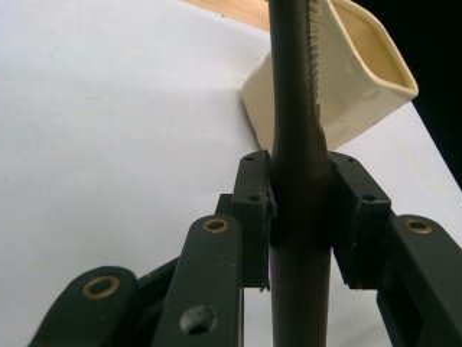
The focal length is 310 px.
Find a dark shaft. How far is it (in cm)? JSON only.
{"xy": [299, 145], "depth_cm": 8.6}
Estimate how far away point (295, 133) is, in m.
0.085
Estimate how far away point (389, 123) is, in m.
0.459
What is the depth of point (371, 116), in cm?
23.0
